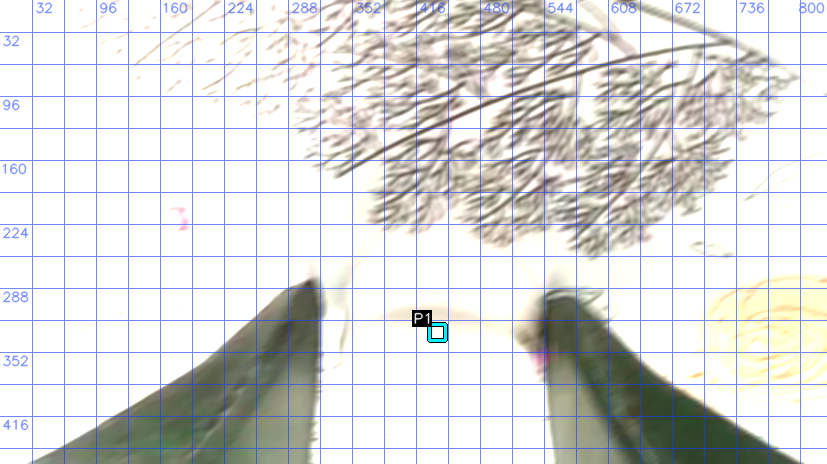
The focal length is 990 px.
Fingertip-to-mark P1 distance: 10 millimeters.
